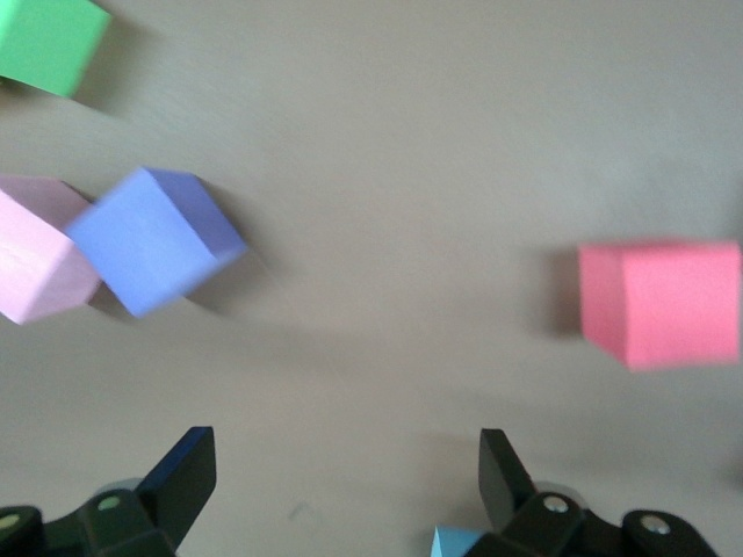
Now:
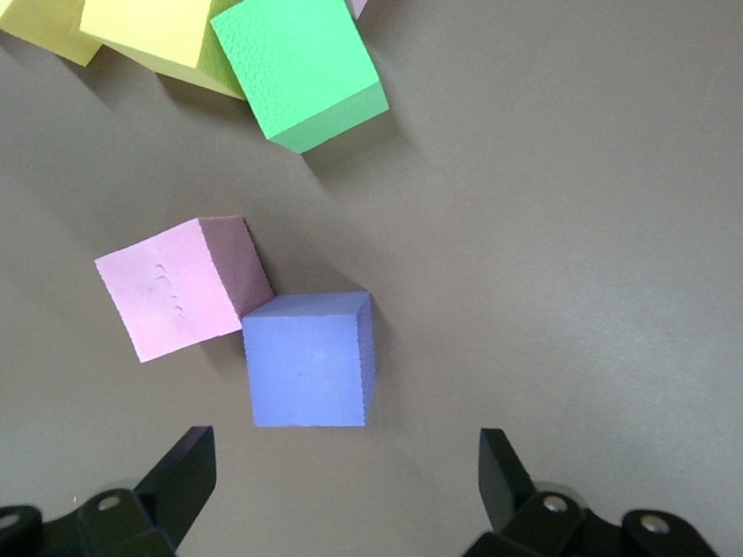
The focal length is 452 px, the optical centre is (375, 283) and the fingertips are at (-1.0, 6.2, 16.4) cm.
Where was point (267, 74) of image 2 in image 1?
out of view
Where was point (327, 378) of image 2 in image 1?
[158, 234]
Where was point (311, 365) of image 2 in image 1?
[139, 232]
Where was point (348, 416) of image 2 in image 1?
[195, 255]
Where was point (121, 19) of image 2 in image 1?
out of view
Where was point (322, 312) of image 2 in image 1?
[124, 187]
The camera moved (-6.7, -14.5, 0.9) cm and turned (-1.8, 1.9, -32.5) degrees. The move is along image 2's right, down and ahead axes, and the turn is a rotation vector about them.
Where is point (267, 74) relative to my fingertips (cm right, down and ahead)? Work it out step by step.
In image 1: out of view, so can't triangulate
Depth by eye: about 20.8 cm
Right of the camera = (x - centre x) * depth / focal length = (267 - 375) * 20.8 / 452 = -5.0 cm
Down from the camera = (y - centre y) * depth / focal length = (74 - 283) * 20.8 / 452 = -9.6 cm
Offset = (right, down, depth) - fingertips = (-5.0, -9.6, 20.8) - (-1.0, 6.2, 16.4) = (-4.0, -15.8, 4.4) cm
Between the fingers? no
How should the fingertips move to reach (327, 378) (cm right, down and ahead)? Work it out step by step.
In image 1: (158, 234)
Lens distortion: small
Corrected for the turn = (158, 234) rotated by (1.8, -1.9, 32.5) degrees = (204, 104)
Disparity in y = 104 - 378 = -274 px
Pixels from centre = 104 - 283 = -179 px
Depth = (focal length * move down - pixels from centre * move ahead) / disparity = (452 * (-14.5) - (-179) * 0.9) / (-274) = (-6554 - (-161.1)) / (-274) = -6392.9 / (-274) = 23.3 cm
Right of the camera = (x - centre x) * depth / focal length = (327 - 375) * 23.3 / 452 = -2.5 cm
Down from the camera = (y - centre y) * depth / focal length = (378 - 283) * 23.3 / 452 = 4.9 cm
Offset = (right, down, depth) - fingertips = (-2.5, 4.9, 23.3) - (-1.0, 6.2, 16.4) = (-1.5, -1.3, 6.9) cm
Between the fingers? no
